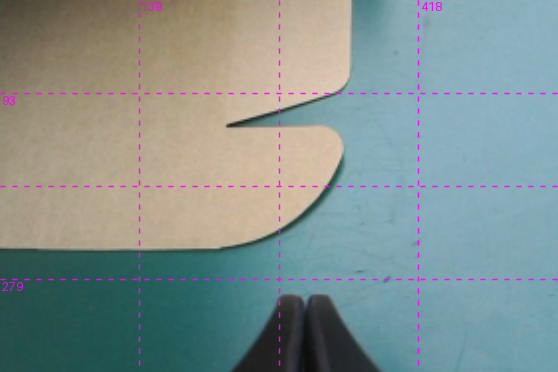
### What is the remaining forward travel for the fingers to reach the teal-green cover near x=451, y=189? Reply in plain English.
Around 20.9 cm forward.

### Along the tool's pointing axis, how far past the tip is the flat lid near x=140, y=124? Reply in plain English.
The flat lid near x=140, y=124 is 27.8 cm ahead.

